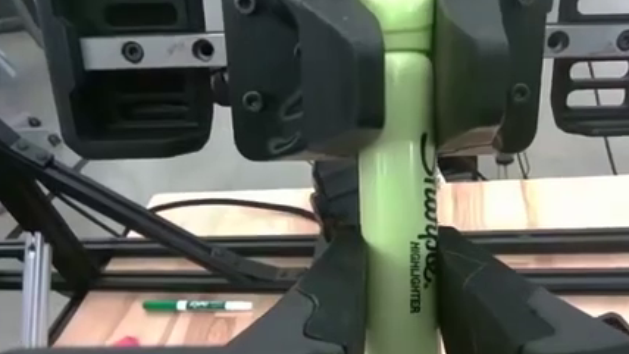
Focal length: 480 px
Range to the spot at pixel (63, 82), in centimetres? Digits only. 13.9
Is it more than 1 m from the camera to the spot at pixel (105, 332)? no
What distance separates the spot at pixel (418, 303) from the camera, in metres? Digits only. 0.092
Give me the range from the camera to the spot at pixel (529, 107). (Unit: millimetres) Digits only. 123
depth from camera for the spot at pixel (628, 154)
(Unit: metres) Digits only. 1.778
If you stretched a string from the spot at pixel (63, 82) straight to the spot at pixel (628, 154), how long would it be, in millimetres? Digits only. 2102
